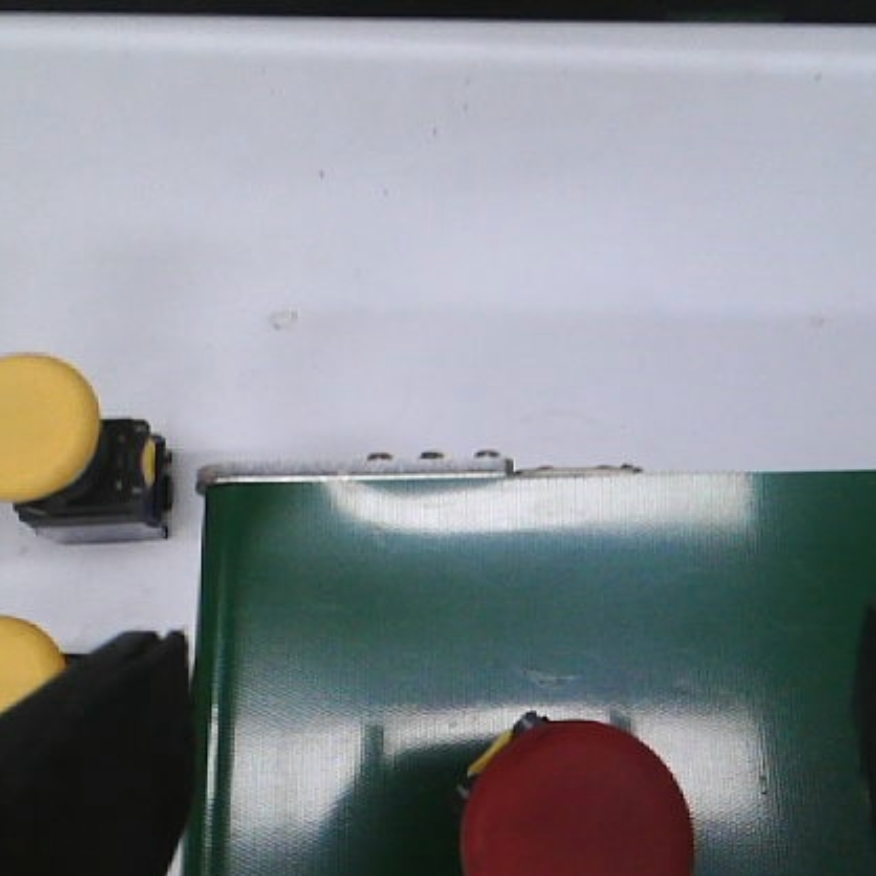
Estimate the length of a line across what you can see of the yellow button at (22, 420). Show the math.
Actual size ≈ 3.7 cm
Edges: (22, 355), (22, 501)
Apparent size = 501 − 355 = 146 px
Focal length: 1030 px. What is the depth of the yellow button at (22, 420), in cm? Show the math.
Distance = focal length × actual size ÷ apparent size = 1030 × 3.7 ÷ 146 = 26.1 cm
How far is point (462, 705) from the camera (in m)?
0.24
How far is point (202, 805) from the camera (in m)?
0.24
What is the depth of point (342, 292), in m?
0.35
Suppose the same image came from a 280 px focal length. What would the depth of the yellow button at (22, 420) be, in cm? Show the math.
Distance = focal length × actual size ÷ apparent size = 280 × 3.7 ÷ 146 = 7.1 cm
